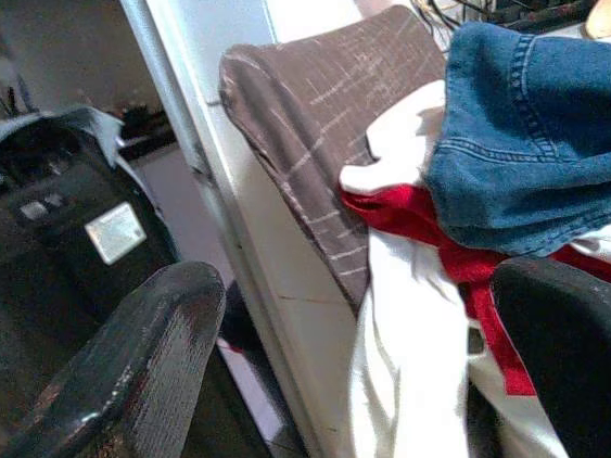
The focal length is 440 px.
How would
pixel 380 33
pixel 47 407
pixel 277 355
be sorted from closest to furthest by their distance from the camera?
pixel 47 407
pixel 380 33
pixel 277 355

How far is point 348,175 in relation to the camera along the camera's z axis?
1.002ft

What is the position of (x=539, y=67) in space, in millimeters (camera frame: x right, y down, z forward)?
(130, -89, 239)

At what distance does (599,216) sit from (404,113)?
0.18m

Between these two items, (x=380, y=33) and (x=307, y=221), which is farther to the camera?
(x=380, y=33)

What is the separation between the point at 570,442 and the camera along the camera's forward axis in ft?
0.25

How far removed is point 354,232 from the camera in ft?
1.03

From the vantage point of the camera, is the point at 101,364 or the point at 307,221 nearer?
the point at 101,364

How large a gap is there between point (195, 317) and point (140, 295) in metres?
0.01

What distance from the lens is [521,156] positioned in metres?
0.24

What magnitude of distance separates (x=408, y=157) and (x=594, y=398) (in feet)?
0.79

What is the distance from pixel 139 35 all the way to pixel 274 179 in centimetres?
30.8

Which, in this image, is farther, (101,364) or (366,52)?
(366,52)

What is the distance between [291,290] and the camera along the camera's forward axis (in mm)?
611

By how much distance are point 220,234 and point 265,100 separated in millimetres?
337

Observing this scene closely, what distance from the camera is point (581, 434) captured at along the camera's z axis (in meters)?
0.07

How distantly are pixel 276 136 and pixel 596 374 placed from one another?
10.18 inches

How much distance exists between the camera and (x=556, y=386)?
0.08 m

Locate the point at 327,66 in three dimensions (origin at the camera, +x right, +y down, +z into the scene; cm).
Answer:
(1.8, -13.5, 36.8)

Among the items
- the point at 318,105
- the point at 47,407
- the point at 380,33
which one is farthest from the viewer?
the point at 380,33

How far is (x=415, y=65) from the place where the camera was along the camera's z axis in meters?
0.48

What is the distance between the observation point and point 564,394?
3.11 inches

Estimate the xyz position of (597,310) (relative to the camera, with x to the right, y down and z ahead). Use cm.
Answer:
(4.6, 1.3, 6.7)
